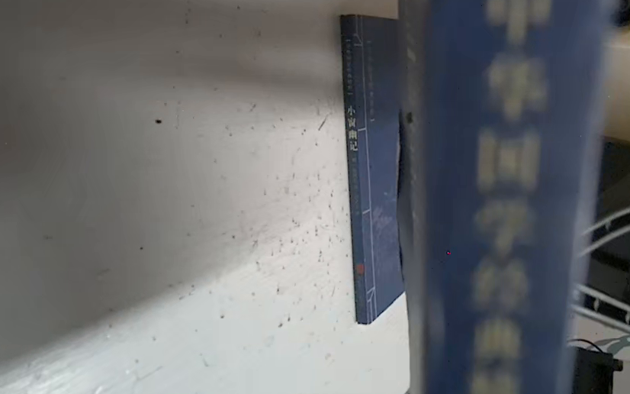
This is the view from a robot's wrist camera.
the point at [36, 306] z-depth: 19.0 cm
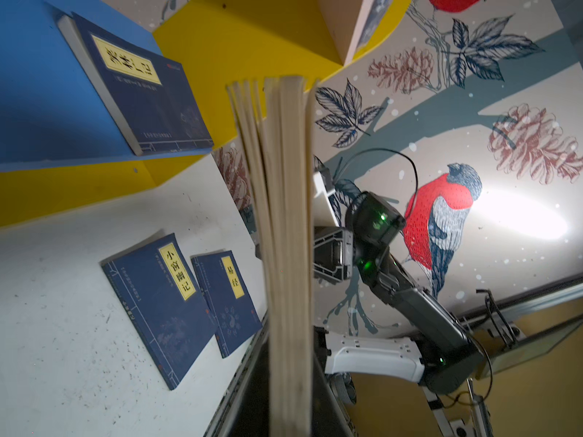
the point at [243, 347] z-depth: 52.4 cm
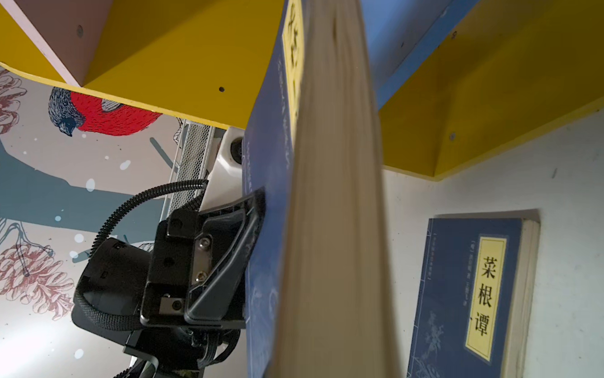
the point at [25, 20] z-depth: 21.7 cm
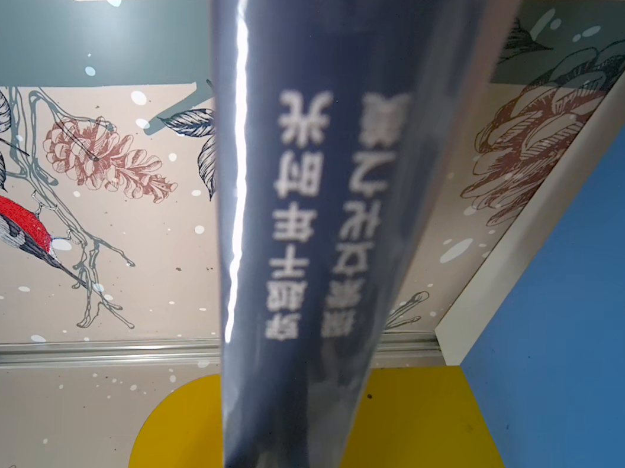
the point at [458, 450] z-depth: 44.2 cm
